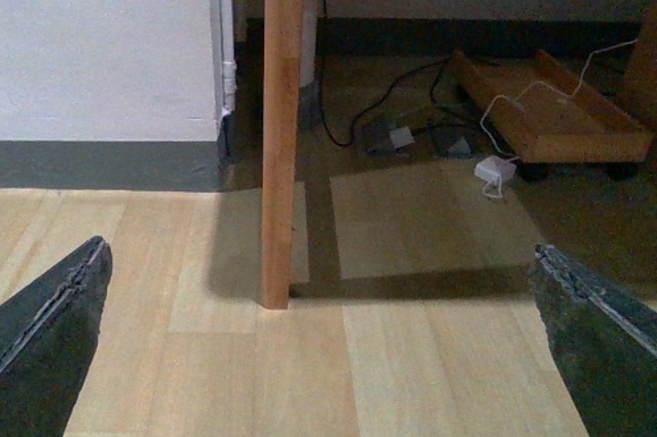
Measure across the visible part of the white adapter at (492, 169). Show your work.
Actual size ≈ 6.7 cm
Edge pixels: (479, 163), (511, 179)
Size in pixels = √((511 - 479)² + (179 - 163)²) = 36 px
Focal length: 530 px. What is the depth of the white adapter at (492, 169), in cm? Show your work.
Distance from the camera = focal length · actual size / size in pixels = 530 · 6.7 / 36 = 98.6 cm
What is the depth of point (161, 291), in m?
0.80
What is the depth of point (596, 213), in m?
0.98
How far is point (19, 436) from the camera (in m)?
0.07
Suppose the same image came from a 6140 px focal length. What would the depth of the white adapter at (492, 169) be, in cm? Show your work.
Distance from the camera = focal length · actual size / size in pixels = 6140 · 6.7 / 36 = 1142.7 cm
